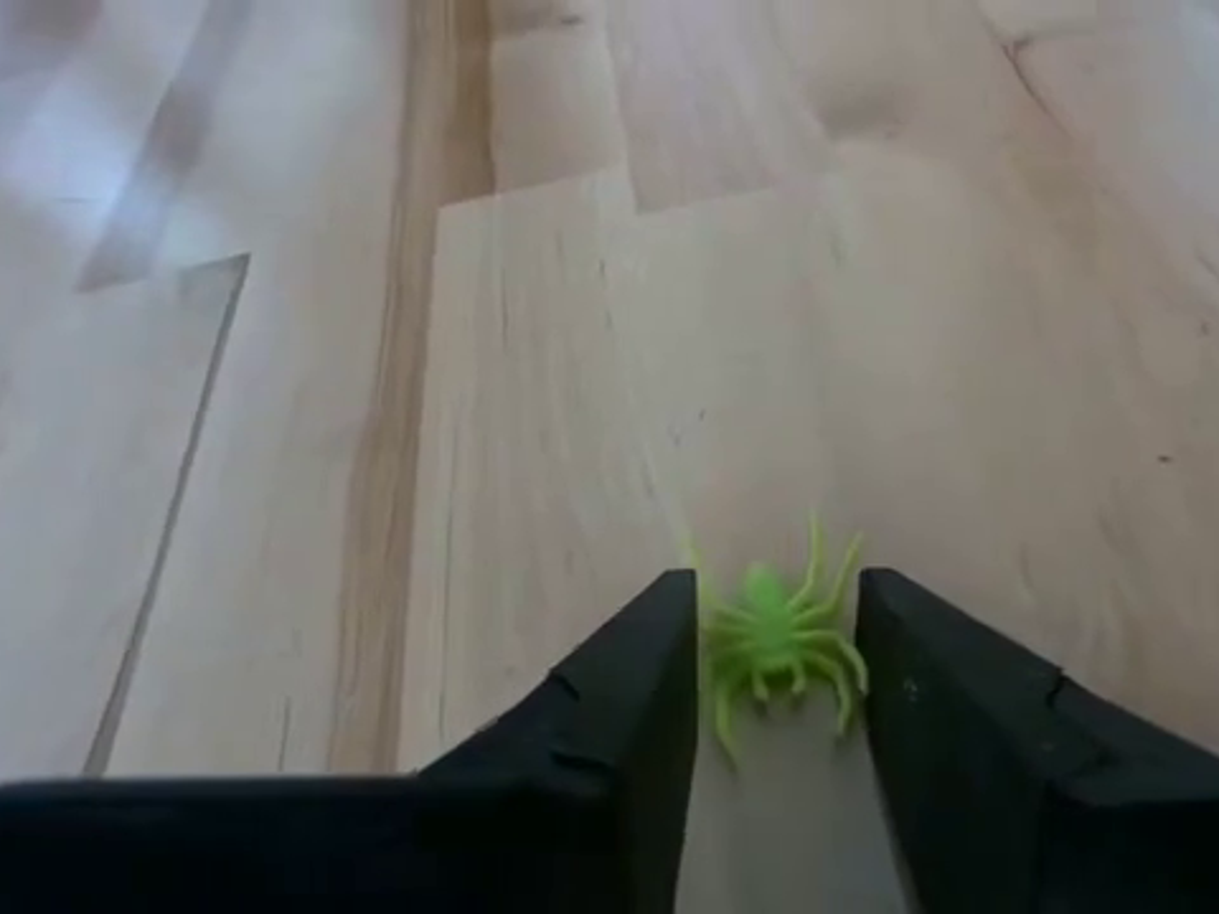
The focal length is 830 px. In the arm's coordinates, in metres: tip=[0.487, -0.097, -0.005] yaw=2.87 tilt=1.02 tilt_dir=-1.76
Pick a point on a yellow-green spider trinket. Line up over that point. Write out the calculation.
Yellow-green spider trinket: pixel (775, 633)
Spot straight below the gripper: (785, 617)
Error right in the picture ≈ -0.001 m
Error up in the picture ≈ -0.002 m
Picture right, in the arm's axes = (cos(yaw), sin(yaw)) = (cos(2.87), sin(2.87)) = (-0.963, 0.268)
Picture up, in the arm's axes = (-sin(yaw), cos(yaw)) = (-0.268, -0.963)
Move = error right × picture right + error up × picture up = -0.001 × (-0.963, 0.268) + (-0.002) × (-0.268, -0.963) = (0.001, 0.002) m
New position = tip + move = (0.487, -0.097) + (0.001, 0.002) = (0.488, -0.095) m
Distance to move = √(0.001² + 0.002²) = 0.002 m
Already lined up (within 0.02 m)? 0.002 < 0.02, so yes
